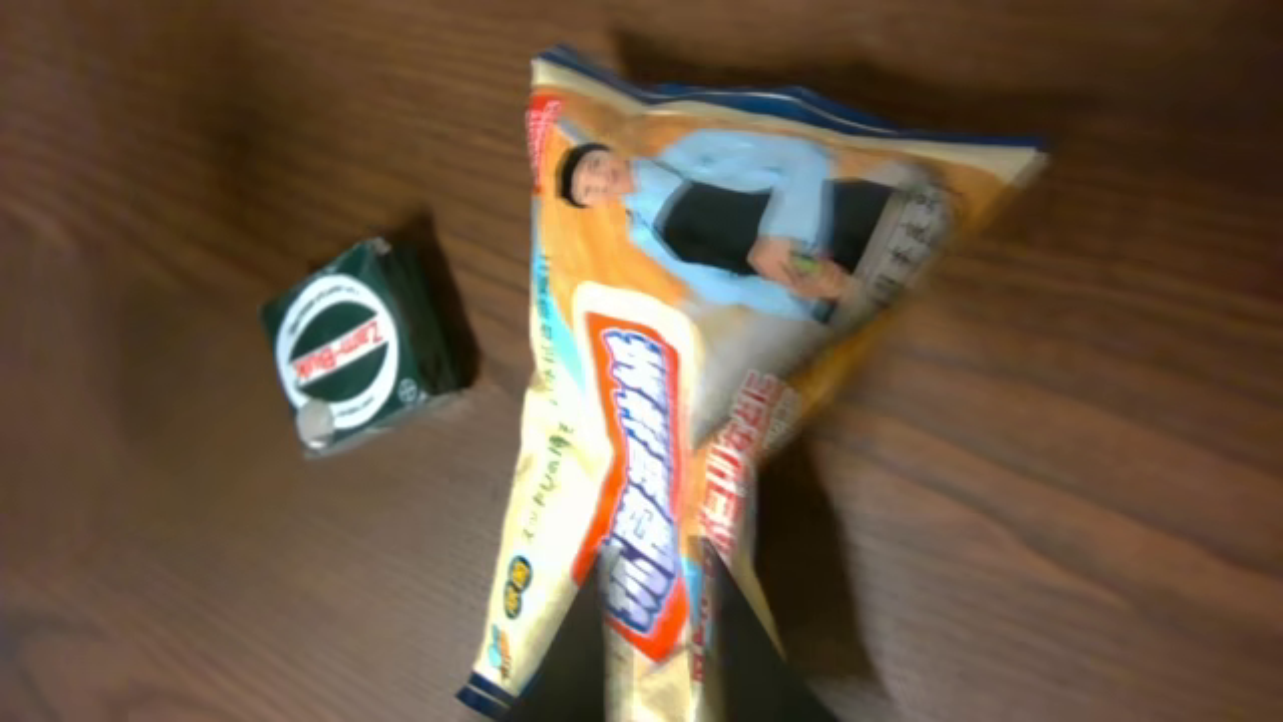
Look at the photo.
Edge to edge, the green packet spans 0.065 m.
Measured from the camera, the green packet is 0.229 m away.
